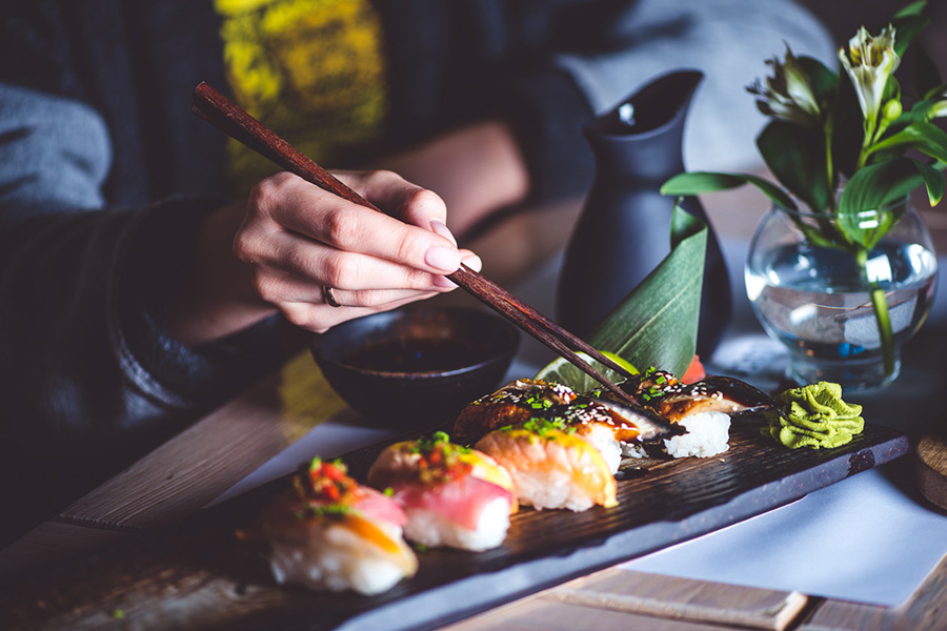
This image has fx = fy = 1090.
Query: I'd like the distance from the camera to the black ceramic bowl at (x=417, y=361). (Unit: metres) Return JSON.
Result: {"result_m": 0.506}
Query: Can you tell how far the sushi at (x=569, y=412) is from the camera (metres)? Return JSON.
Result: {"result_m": 0.435}
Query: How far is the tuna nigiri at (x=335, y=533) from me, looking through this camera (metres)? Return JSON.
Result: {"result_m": 0.363}
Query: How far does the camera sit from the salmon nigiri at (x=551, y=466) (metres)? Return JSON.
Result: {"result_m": 0.403}
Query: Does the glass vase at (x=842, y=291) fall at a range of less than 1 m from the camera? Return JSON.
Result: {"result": true}
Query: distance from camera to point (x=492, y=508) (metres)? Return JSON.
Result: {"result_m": 0.381}
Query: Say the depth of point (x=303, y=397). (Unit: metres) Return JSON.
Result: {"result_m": 0.538}
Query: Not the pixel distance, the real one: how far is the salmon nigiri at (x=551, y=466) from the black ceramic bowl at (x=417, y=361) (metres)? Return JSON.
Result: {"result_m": 0.122}
